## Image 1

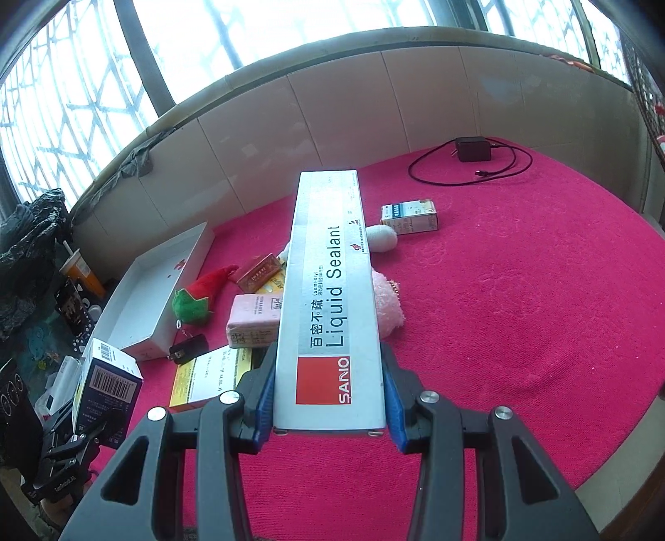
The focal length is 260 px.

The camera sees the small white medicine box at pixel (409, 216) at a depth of 28.8 centimetres.
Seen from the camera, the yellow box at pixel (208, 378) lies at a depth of 20.3 centimetres.
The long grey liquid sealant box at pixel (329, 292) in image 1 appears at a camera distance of 12.1 centimetres.
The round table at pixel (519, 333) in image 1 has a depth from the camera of 16.6 centimetres.
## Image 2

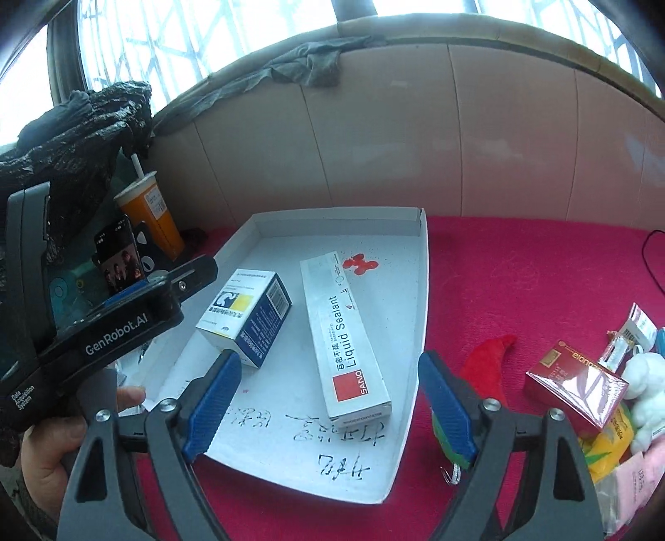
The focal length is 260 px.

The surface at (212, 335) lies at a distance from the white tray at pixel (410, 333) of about 17.4 centimetres.
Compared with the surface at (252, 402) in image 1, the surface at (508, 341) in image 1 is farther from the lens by 8.9 centimetres.
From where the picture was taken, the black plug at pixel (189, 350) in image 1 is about 23.8 centimetres away.
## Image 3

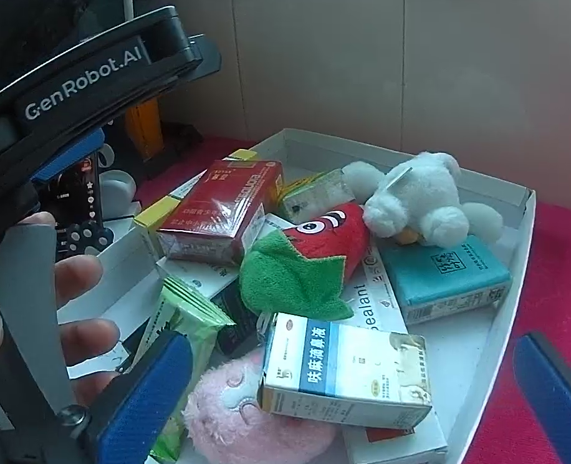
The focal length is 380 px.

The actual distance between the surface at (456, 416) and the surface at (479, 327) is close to 6.6 centimetres.
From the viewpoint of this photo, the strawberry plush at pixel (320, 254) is 18.9 centimetres away.
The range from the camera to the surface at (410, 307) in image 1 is 22.8 centimetres.
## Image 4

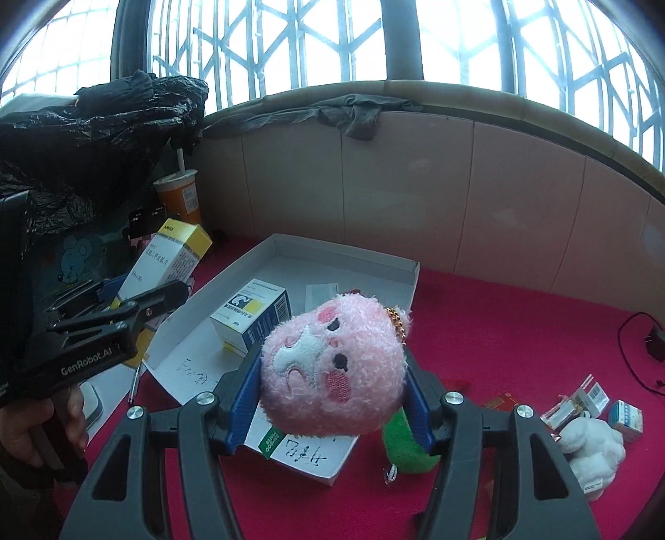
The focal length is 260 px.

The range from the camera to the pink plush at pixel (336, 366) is 8.9 centimetres.
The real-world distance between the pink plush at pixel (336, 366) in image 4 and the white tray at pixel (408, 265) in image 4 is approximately 29.1 centimetres.
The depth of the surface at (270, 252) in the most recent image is 43.5 centimetres.
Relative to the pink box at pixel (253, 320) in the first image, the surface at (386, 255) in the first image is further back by 9.7 centimetres.
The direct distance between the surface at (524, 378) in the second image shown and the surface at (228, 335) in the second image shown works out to 24.5 centimetres.
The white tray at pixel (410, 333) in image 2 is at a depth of 21.7 centimetres.
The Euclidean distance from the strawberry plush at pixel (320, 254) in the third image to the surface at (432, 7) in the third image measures 24.8 centimetres.
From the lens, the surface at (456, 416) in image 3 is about 17.2 centimetres away.
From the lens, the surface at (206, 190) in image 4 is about 50.0 centimetres away.
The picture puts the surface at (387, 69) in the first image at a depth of 38.0 centimetres.
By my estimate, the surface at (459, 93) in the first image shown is 41.4 centimetres from the camera.
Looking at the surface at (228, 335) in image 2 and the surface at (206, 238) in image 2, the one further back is the surface at (206, 238) in image 2.
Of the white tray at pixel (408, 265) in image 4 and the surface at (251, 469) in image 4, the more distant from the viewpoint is the white tray at pixel (408, 265) in image 4.
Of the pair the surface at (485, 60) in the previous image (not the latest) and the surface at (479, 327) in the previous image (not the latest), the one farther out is the surface at (485, 60) in the previous image (not the latest).
